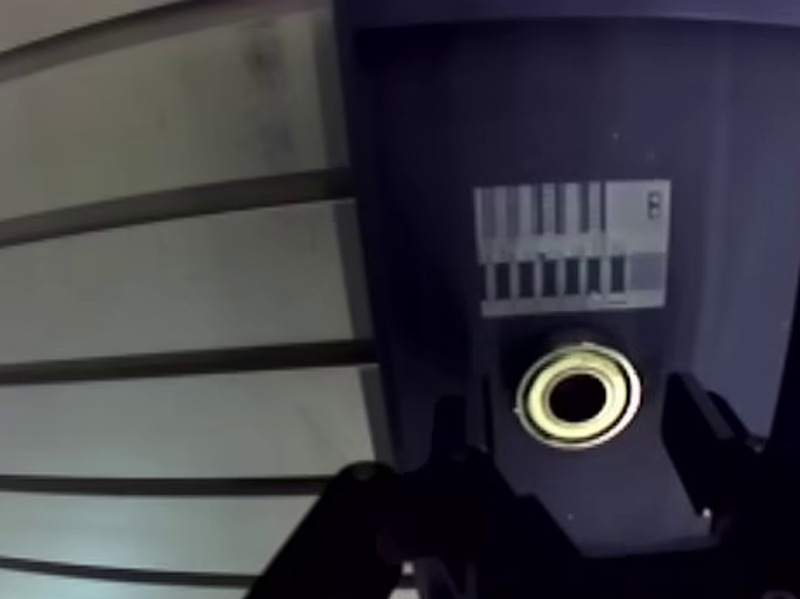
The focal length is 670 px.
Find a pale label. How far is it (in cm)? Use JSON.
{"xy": [573, 245], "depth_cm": 16.8}
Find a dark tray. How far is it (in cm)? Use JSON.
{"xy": [740, 209], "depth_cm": 16.3}
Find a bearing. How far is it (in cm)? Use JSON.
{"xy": [578, 391], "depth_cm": 18.0}
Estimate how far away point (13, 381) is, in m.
0.197
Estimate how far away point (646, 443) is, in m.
0.200
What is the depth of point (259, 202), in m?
0.171
